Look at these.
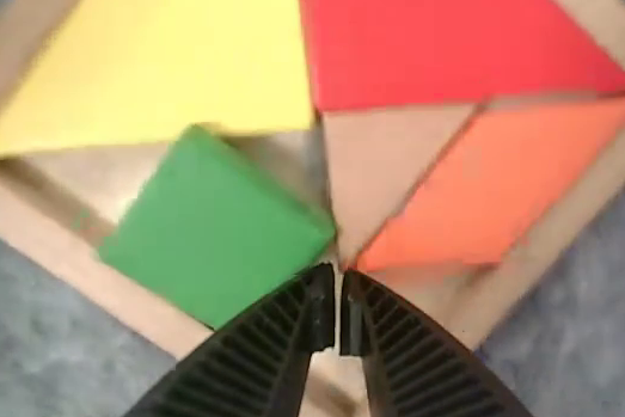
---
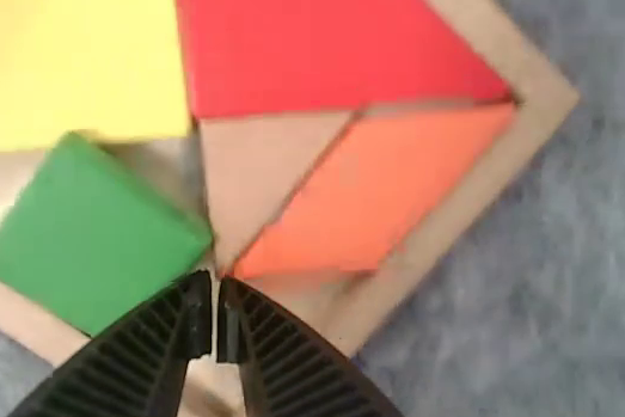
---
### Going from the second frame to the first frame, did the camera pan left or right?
Left

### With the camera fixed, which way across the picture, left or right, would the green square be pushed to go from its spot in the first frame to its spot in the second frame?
Left

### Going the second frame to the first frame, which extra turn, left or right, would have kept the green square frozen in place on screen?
Right

